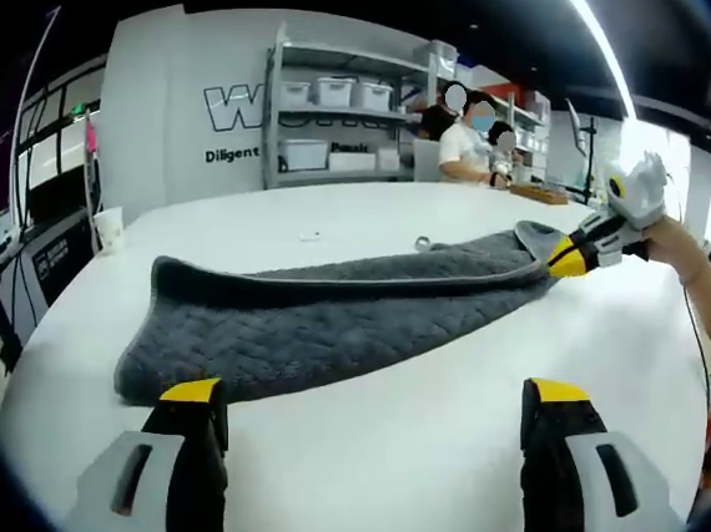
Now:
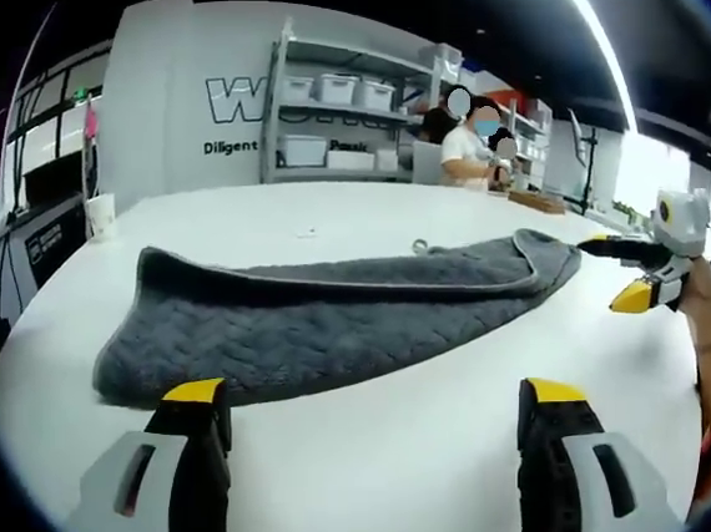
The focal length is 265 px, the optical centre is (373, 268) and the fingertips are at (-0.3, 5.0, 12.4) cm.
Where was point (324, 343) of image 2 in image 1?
[332, 338]
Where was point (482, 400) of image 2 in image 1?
[483, 389]
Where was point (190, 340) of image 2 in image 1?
[204, 342]
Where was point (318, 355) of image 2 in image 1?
[326, 350]
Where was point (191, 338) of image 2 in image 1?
[205, 340]
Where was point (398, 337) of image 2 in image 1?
[401, 330]
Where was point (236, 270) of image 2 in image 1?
[247, 274]
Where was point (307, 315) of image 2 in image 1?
[315, 314]
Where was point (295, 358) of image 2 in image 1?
[304, 353]
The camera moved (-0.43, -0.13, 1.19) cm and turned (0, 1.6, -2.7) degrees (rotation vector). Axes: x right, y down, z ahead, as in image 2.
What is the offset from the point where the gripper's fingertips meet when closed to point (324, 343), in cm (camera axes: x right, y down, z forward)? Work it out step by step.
Same point in image 1: (332, 338)
Lens distortion: small
Without the rotation = (332, 338) rotated by (0, -1.6, 2.7) degrees = (321, 336)
Parallax in y = 336 - 343 = -7 px, too small to triangulate
Estimated depth ≈ 17.6 cm
Right of the camera ≈ -3.4 cm
Down from the camera ≈ 5.2 cm
Offset = (right, down, depth) - fingertips = (-3.4, 5.2, 17.6) - (-0.3, 5.0, 12.4) = (-3.1, 0.2, 5.2) cm
Between the fingers? no
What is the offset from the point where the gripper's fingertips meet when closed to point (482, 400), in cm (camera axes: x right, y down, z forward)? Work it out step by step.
Same point in image 1: (483, 389)
Lens distortion: too large to triangulate
Estimated depth ≈ 14.8 cm
Right of the camera ≈ 7.1 cm
Down from the camera ≈ 8.7 cm
Offset = (right, down, depth) - fingertips = (7.1, 8.7, 14.8) - (-0.3, 5.0, 12.4) = (7.4, 3.7, 2.4) cm
Between the fingers? no
